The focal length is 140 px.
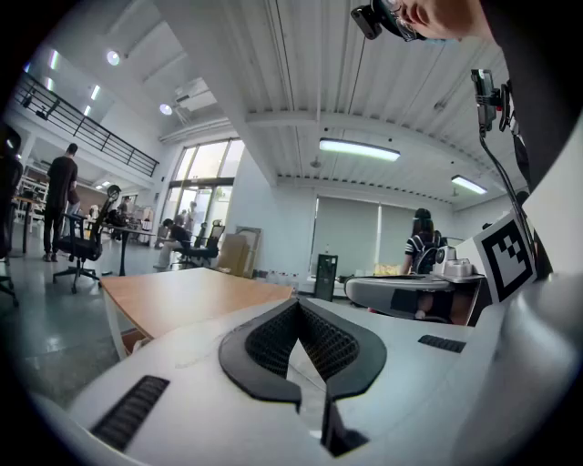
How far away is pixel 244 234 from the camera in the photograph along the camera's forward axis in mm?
3373

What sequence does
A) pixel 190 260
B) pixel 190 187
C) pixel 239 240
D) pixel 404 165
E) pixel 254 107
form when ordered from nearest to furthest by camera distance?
pixel 254 107 → pixel 404 165 → pixel 190 260 → pixel 239 240 → pixel 190 187

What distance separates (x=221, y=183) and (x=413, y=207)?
578.7 centimetres

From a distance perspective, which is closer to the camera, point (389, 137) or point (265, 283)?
point (265, 283)

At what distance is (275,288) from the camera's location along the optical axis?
112.6 centimetres

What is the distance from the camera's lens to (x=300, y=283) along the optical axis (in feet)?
10.285

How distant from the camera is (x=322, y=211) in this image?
135.97 inches

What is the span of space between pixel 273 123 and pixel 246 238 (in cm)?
253.4

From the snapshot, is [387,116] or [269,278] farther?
[269,278]

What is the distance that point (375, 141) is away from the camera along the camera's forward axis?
5.841 feet

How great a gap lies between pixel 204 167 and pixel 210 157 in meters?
0.442

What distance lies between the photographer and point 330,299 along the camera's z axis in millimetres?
2569

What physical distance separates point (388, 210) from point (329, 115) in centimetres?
301.5

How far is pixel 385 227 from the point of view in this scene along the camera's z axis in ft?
10.826

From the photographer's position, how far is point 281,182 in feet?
11.417

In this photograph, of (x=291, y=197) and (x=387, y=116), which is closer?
(x=387, y=116)

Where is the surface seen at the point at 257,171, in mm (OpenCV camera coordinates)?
(-1049, -1727, 3656)

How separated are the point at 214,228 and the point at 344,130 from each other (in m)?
3.051

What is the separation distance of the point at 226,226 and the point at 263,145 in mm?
2288

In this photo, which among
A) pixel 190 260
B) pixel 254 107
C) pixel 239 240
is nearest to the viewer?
pixel 254 107

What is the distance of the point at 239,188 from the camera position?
3616 mm

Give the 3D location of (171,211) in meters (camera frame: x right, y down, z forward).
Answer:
(-4.466, -0.750, 4.016)

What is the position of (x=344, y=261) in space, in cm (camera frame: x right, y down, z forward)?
(124.8, 73.3, 324.6)
